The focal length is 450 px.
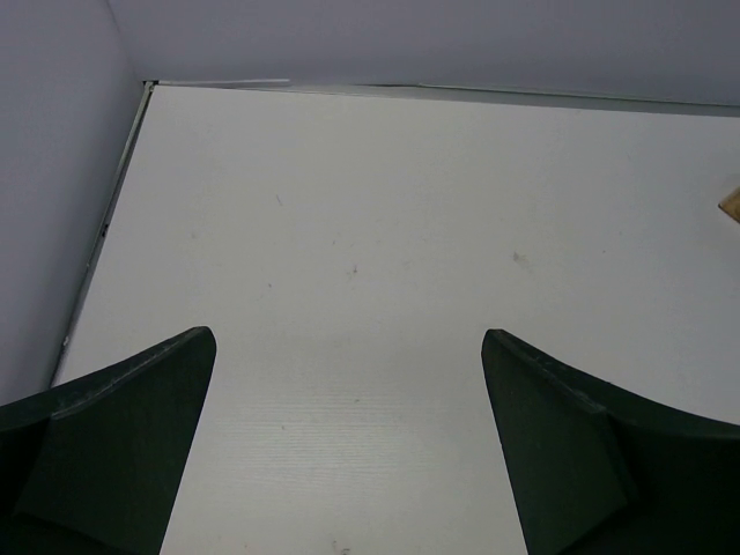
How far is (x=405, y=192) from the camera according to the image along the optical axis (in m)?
0.563

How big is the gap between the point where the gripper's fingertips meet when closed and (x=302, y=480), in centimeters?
30.6

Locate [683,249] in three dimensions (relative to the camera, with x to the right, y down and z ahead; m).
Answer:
(0.387, -0.043, 0.542)

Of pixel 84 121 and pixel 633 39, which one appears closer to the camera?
pixel 84 121

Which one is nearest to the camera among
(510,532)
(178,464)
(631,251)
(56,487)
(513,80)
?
(56,487)

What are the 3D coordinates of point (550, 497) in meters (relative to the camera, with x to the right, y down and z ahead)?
(0.040, 0.046, 0.096)

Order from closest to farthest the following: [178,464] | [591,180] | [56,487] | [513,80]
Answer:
[56,487], [178,464], [591,180], [513,80]

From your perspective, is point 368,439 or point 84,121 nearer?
point 368,439

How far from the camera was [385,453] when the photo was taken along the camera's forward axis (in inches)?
16.49

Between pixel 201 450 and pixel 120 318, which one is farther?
pixel 120 318

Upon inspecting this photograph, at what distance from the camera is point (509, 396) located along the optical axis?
4.86 inches

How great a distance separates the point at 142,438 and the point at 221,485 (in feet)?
1.114

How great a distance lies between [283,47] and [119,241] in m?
0.340

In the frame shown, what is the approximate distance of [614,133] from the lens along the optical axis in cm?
62.9

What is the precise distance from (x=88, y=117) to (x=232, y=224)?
9.26 inches

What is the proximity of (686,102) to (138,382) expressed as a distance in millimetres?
850

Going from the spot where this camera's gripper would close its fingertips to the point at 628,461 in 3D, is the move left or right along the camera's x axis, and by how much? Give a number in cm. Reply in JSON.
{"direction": "right", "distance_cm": 4.5}

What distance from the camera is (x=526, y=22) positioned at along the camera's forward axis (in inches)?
22.75

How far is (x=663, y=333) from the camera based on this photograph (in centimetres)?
48.9

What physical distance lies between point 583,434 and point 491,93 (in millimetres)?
679

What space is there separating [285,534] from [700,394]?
1.415 feet

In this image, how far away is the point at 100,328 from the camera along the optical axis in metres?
0.464

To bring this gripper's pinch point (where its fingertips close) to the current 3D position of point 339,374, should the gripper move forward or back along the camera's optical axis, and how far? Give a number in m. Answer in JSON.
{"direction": "forward", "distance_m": 0.303}

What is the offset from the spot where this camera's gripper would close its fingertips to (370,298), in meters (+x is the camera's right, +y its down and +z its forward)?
(0.011, -0.002, 0.343)

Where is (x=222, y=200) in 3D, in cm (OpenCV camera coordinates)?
(-17.3, -10.2, 54.5)

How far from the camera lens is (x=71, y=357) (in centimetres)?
44.8

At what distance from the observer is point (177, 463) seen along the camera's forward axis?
0.122 m
